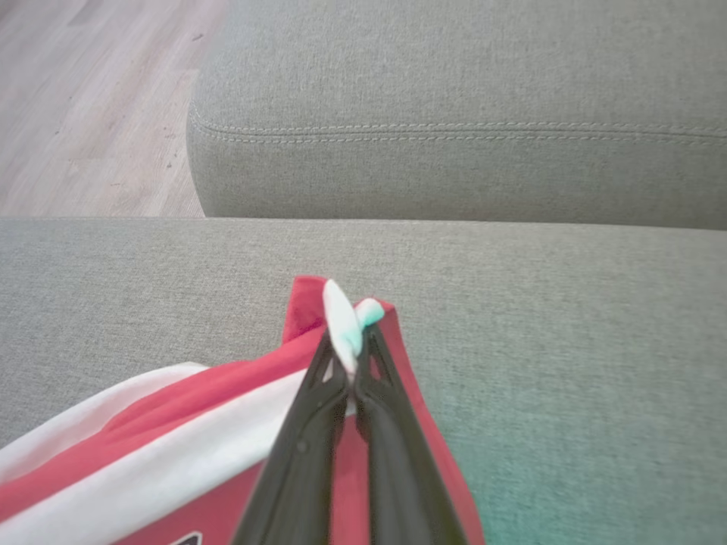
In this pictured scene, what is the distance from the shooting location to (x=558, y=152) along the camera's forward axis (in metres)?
0.265

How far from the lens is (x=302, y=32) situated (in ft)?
1.029

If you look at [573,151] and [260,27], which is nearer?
[573,151]

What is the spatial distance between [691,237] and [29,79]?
5.300 ft

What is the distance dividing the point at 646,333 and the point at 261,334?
15.3 cm

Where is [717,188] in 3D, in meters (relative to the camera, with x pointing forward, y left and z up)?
(0.253, -0.234, 0.055)

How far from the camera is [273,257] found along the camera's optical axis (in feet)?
0.606

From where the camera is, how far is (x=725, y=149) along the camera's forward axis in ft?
0.805

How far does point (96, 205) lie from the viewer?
77.9cm

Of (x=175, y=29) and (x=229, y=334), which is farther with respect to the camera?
(x=175, y=29)

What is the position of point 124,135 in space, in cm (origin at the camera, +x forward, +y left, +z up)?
(88.6, 57.1, 32.9)

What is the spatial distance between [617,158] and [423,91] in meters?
0.138

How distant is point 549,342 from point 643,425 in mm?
40

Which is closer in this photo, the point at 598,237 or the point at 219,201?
the point at 598,237

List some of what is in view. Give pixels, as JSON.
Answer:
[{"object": "garment", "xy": [180, 453]}]

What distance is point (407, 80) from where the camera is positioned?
0.918 ft

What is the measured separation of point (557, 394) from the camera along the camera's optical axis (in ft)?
0.437

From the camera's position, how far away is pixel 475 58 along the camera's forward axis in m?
0.273
